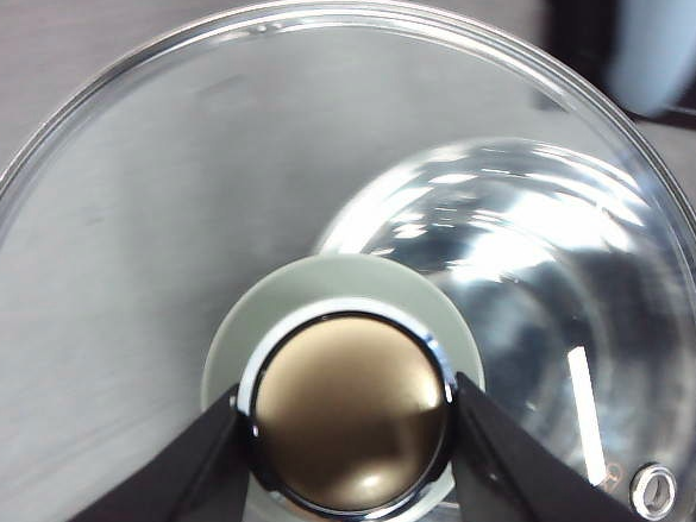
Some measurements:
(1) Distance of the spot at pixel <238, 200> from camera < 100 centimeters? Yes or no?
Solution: Yes.
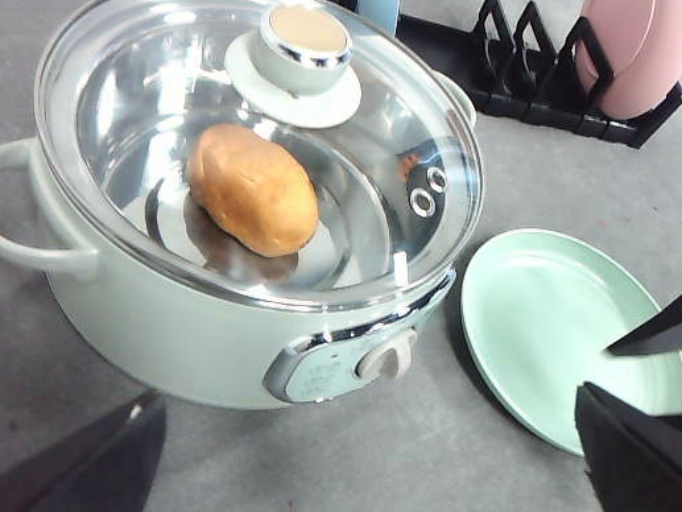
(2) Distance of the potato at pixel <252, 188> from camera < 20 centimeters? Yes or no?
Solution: No.
